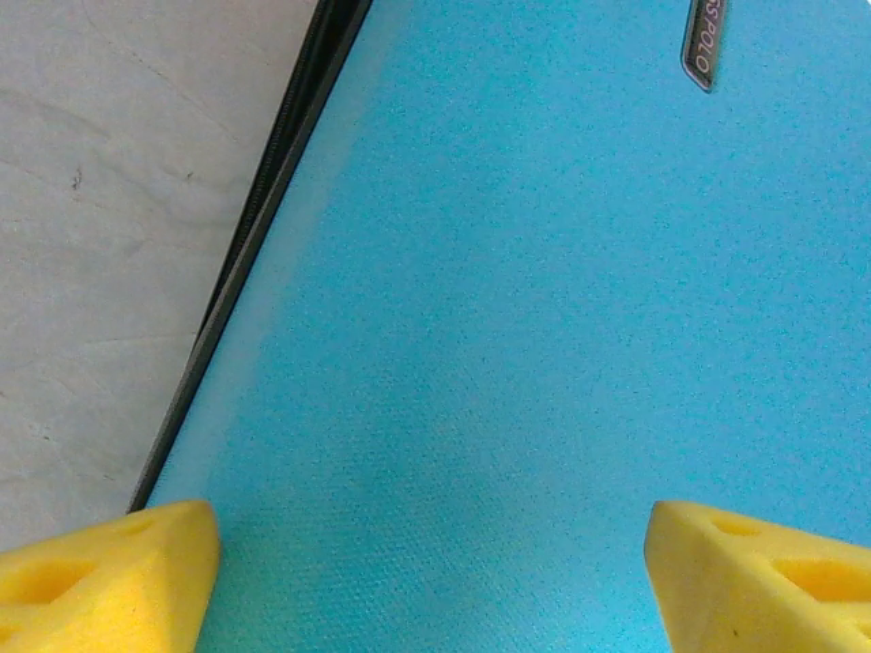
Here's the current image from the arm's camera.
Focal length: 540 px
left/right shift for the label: 0.087 m right
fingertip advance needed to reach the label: 0.122 m
